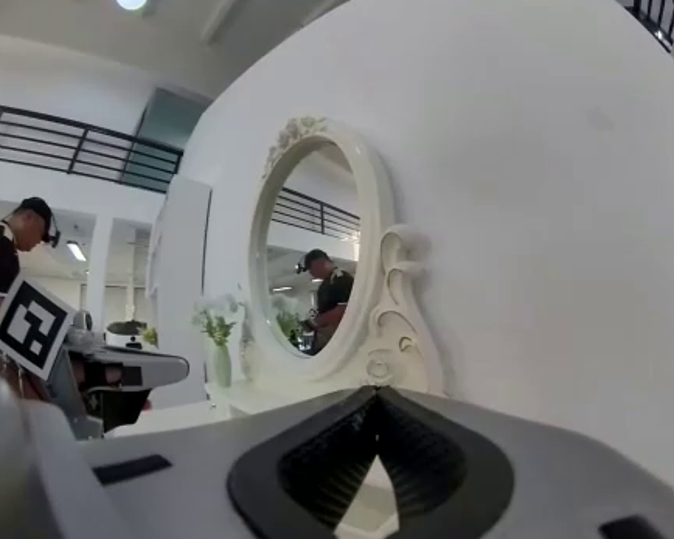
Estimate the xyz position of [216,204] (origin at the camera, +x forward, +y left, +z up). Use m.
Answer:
(1.304, 0.708, 0.375)

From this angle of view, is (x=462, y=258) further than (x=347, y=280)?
No

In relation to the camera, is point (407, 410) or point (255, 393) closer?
point (407, 410)

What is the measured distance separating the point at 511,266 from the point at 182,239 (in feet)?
4.989

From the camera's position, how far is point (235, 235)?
3.339 feet

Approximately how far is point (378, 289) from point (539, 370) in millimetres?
284

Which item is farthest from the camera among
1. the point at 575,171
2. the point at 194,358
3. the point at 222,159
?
the point at 222,159

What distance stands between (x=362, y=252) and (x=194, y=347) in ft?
3.981

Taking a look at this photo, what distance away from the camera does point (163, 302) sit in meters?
1.131

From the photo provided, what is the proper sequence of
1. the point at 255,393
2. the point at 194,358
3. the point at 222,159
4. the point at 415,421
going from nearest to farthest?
1. the point at 415,421
2. the point at 255,393
3. the point at 194,358
4. the point at 222,159

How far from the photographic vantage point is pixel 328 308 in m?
0.555

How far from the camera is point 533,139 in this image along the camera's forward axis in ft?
0.893

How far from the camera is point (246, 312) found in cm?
72.8

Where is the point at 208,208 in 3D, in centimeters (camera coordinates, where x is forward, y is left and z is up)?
(140.6, 81.5, 37.7)

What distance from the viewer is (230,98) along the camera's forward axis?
5.699ft

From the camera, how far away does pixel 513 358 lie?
0.888 ft

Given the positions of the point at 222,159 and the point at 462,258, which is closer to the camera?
the point at 462,258

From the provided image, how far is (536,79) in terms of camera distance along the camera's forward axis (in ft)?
0.852

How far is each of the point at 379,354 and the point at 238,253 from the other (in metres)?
0.793

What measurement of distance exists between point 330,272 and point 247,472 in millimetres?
522

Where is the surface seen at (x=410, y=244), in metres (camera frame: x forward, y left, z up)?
(0.376, -0.123, 0.042)

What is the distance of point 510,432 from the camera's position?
0.176 feet

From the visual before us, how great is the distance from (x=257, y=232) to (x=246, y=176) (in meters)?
0.429
